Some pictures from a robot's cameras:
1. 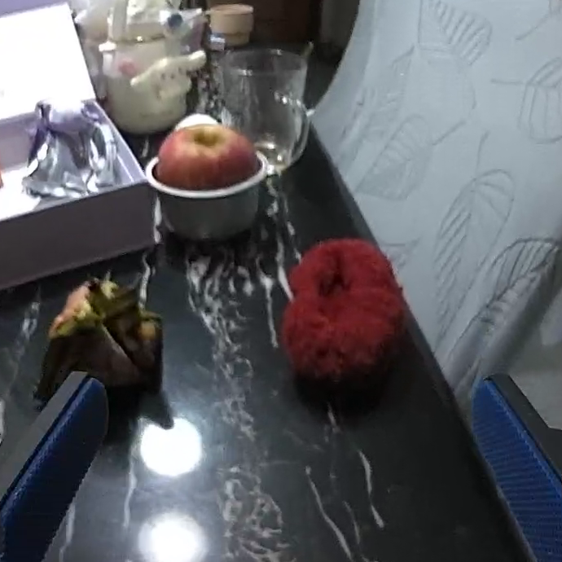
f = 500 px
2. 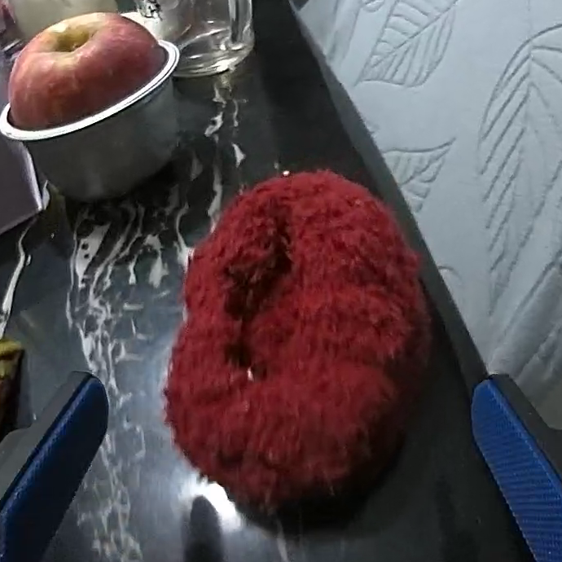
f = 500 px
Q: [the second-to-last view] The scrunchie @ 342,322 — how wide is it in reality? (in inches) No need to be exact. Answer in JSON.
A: {"answer_in": 3}
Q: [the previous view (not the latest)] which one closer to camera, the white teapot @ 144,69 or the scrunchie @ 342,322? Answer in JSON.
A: {"answer": "scrunchie"}
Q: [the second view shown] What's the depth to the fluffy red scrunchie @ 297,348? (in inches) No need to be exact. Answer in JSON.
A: {"answer_in": 5}
